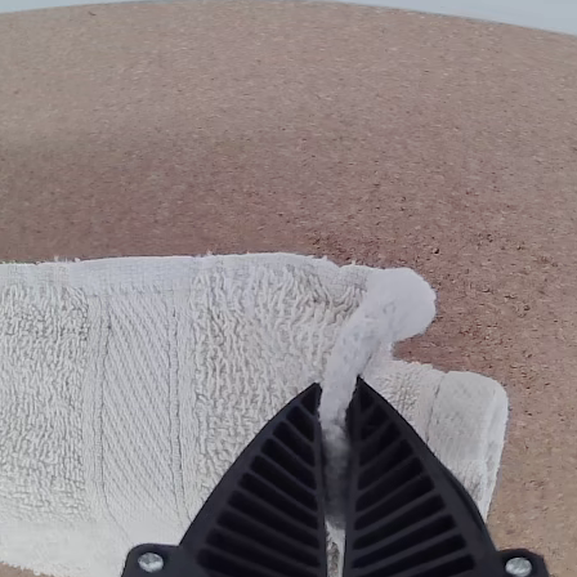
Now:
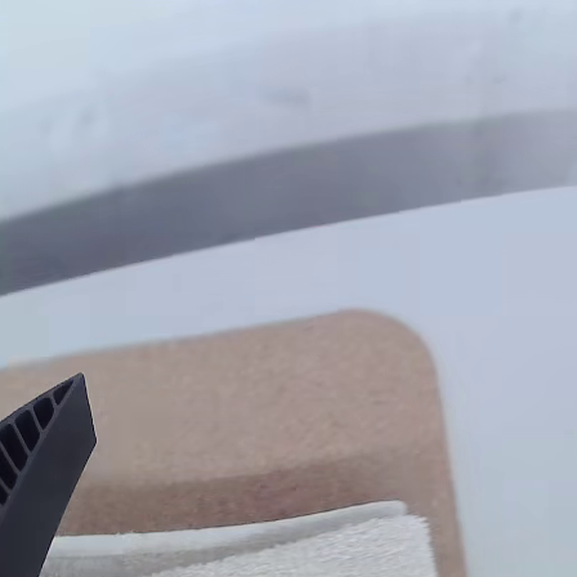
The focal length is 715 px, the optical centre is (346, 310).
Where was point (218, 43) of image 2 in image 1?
out of view
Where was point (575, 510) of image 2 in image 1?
out of view
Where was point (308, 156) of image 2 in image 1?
out of view
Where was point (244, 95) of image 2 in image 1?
out of view
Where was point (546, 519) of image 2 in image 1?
out of view
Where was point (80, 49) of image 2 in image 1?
out of view
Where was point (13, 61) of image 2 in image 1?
out of view
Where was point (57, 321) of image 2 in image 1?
out of view
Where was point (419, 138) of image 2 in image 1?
out of view
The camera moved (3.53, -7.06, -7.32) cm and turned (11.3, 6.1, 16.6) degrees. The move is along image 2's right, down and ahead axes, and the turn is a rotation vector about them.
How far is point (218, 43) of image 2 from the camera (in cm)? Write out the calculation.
Same point in image 1: out of view, so can't triangulate
Depth ≈ 57.3 cm
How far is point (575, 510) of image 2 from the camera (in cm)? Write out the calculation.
Same point in image 1: out of view, so can't triangulate
Depth ≈ 29.4 cm
